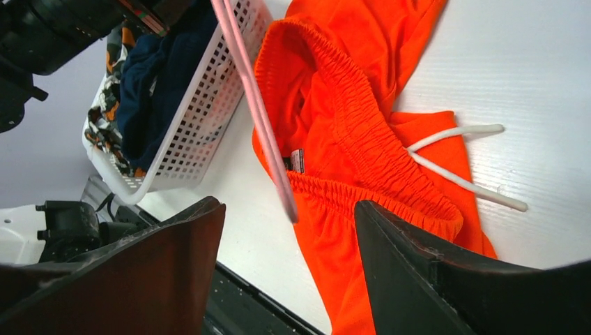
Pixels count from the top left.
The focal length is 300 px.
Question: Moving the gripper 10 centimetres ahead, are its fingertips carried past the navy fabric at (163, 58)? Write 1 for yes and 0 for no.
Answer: 0

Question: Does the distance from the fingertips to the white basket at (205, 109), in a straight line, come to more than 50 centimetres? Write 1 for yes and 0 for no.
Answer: 0

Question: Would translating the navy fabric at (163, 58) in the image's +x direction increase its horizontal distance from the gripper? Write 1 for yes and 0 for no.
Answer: 0

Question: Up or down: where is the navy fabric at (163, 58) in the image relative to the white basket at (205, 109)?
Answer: up

